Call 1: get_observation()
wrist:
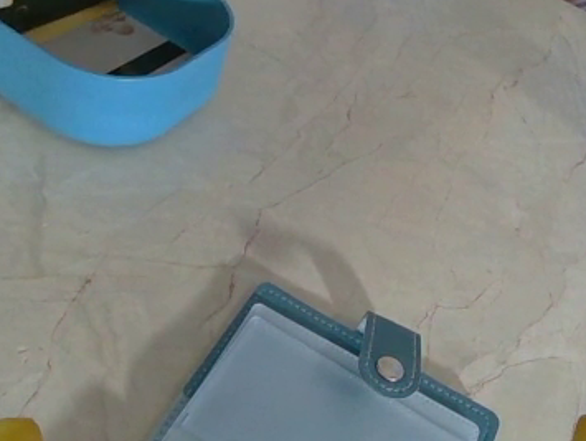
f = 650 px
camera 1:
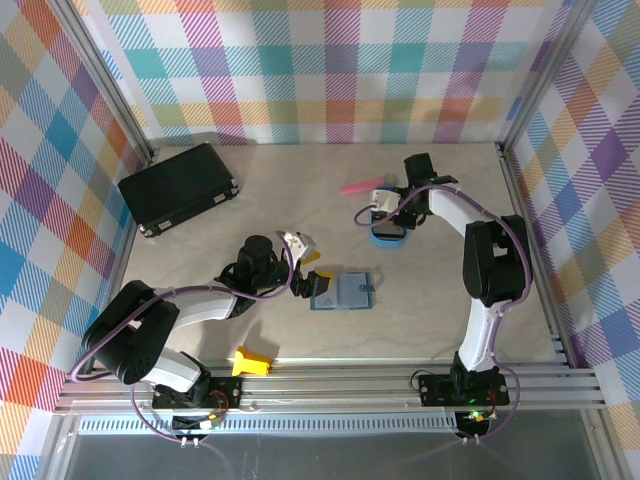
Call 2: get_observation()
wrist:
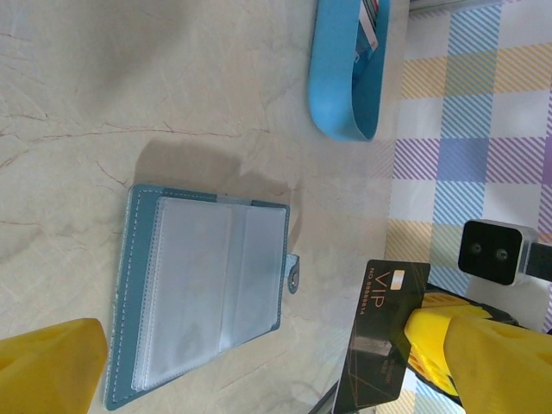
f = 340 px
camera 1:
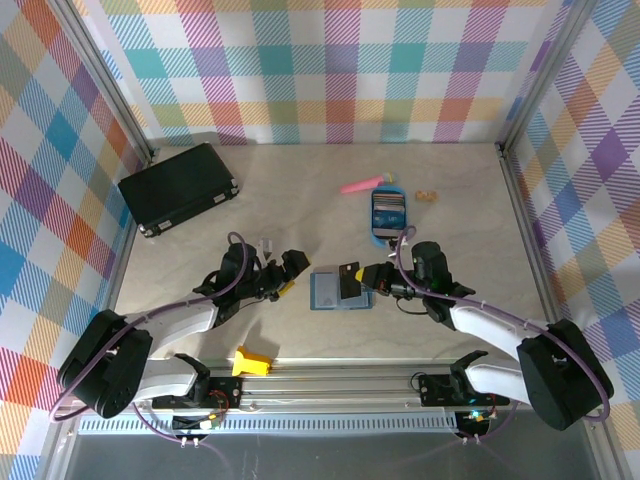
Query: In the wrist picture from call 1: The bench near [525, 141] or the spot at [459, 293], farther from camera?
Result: bench near [525, 141]
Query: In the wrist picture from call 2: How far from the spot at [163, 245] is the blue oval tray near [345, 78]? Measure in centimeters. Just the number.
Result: 20.4
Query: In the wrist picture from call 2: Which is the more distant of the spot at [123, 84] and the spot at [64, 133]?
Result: spot at [123, 84]
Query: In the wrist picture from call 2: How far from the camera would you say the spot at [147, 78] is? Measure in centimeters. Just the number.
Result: 15.9
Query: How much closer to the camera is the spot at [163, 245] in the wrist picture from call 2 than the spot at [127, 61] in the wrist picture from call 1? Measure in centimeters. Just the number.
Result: 14.8
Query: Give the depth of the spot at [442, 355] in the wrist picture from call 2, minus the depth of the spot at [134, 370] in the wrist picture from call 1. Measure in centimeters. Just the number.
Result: -4.1
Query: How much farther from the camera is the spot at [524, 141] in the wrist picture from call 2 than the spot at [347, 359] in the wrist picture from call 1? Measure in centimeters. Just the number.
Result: 39.5
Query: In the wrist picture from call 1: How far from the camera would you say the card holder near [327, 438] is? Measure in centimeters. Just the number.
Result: 21.4
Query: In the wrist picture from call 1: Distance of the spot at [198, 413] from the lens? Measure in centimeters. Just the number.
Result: 20.8
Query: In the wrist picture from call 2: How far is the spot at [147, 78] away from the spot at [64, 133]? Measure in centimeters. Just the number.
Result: 4.9
